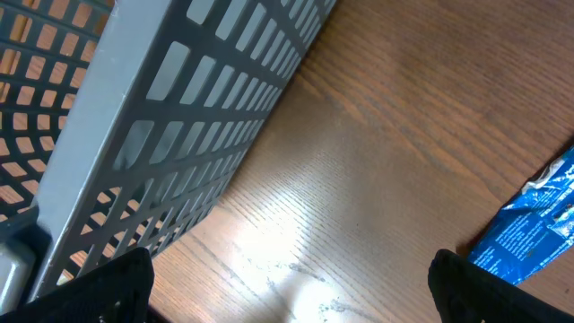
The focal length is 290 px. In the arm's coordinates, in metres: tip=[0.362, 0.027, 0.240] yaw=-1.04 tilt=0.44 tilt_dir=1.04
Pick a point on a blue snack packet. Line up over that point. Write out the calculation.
Blue snack packet: at (529, 236)
Going straight down, the gripper lands at: (337, 176)
Offset right in the image ≈ 0.184 m
Offset up in the image ≈ -0.049 m
Image right, in the arm's axes = (cos(yaw), sin(yaw)) = (cos(-1.04), sin(-1.04)) = (0.506, -0.862)
Image up, in the arm's axes = (-sin(yaw), cos(yaw)) = (0.862, 0.506)
Move = offset right · image right + offset up · image up = 0.184 · (0.506, -0.862) + (-0.049) · (0.862, 0.506) = (0.051, -0.183) m
Goal = tip + move = (0.362, 0.027) + (0.051, -0.183) = (0.413, -0.156) m
Length of the move = √(0.051² + (-0.183)²) = 0.190 m
Already lined up (within 0.02 m)? 0.190 ≥ 0.02, so no
